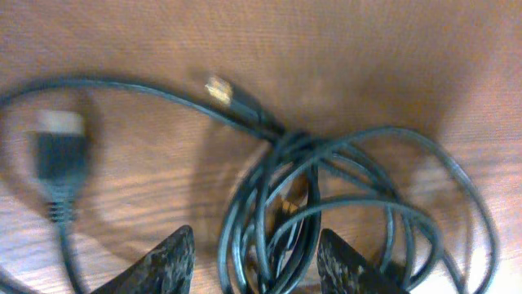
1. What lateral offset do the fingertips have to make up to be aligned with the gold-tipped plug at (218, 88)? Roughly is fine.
left 26 mm
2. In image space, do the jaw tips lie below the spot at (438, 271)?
no
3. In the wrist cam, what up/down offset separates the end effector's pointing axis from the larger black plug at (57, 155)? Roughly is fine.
up 9 mm
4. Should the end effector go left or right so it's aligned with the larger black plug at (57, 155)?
left
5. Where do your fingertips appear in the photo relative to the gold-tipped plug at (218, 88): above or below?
below
